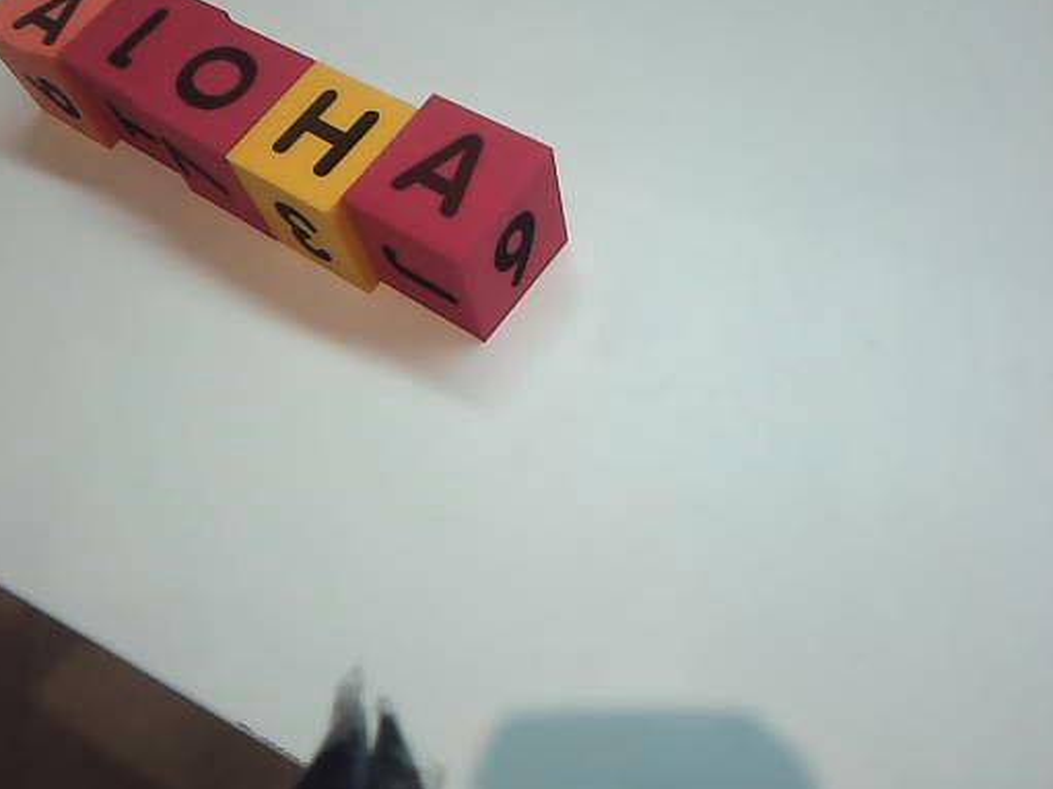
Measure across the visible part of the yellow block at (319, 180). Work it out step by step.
Actual size: about 6.7 cm
Endpoints: (288, 244), (368, 84)
Size in pixels = sqrt((368 - 288)^2 + (244 - 84)^2) = 179 px
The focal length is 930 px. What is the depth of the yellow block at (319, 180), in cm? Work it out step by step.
Distance from the camera = focal length * actual size / size in pixels = 930 * 6.7 / 179 = 34.8 cm
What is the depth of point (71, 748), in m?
1.064
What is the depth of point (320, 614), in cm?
29.2
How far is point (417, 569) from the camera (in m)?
0.293
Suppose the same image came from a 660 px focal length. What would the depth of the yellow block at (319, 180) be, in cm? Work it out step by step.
Distance from the camera = focal length * actual size / size in pixels = 660 * 6.7 / 179 = 24.7 cm
